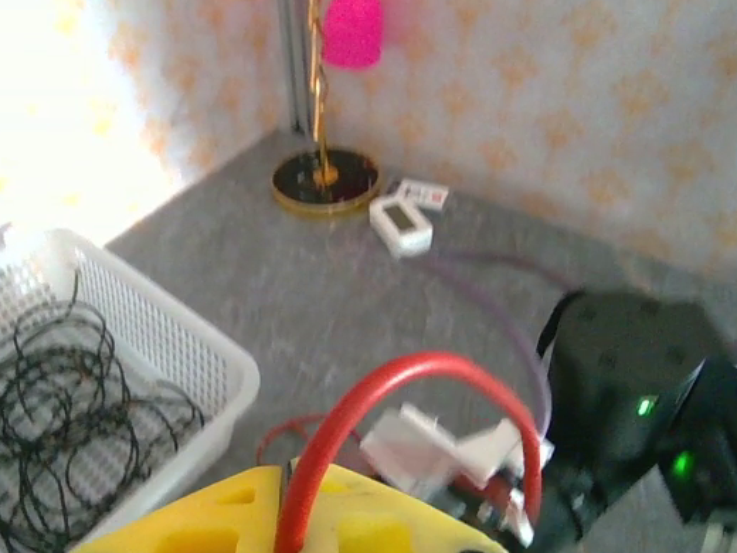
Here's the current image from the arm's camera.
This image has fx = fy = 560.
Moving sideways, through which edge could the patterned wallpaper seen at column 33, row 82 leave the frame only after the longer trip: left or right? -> right
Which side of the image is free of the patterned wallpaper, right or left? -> right
